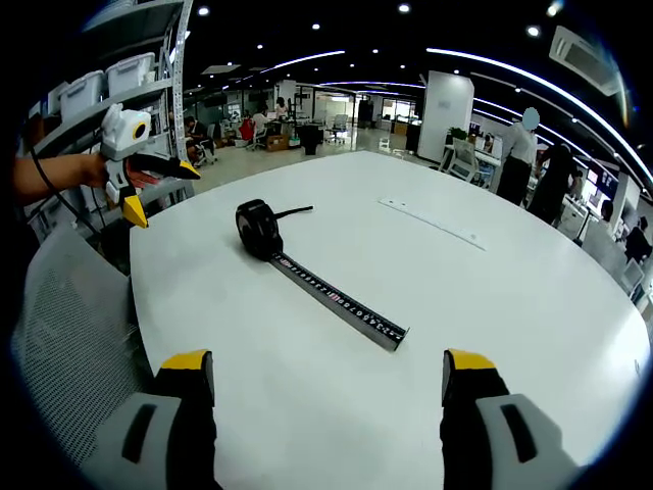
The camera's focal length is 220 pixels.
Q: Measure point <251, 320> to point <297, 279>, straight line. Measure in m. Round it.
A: My estimate is 0.09 meters.
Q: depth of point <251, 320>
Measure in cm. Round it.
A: 24 centimeters from the camera.
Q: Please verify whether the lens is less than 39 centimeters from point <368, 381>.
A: Yes
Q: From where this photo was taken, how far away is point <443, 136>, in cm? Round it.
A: 425 centimeters from the camera.
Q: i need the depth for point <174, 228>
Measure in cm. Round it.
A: It's 41 centimeters away.
